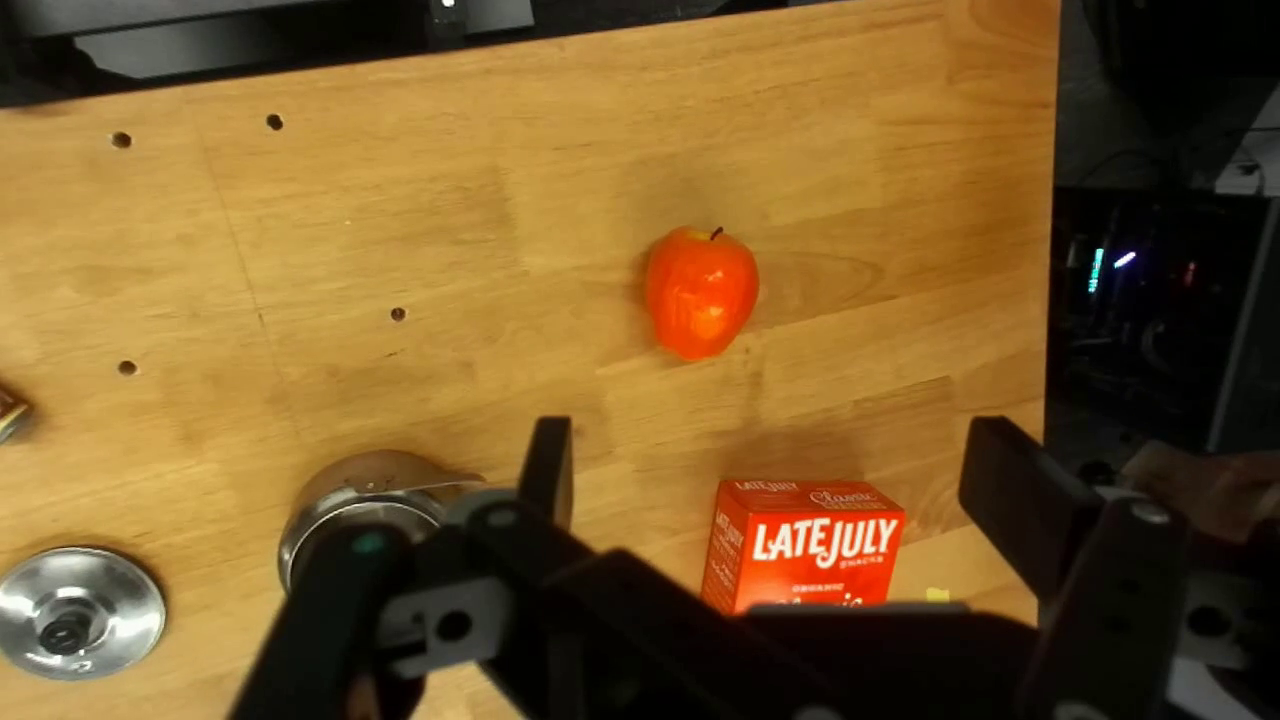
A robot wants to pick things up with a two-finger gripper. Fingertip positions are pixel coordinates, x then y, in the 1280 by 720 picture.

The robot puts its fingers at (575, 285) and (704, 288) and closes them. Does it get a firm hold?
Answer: No

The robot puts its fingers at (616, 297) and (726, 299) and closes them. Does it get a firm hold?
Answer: No

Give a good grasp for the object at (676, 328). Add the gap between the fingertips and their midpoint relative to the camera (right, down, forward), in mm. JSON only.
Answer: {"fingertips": [[642, 263], [764, 281]], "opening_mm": 89, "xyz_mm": [41, -62, 490]}

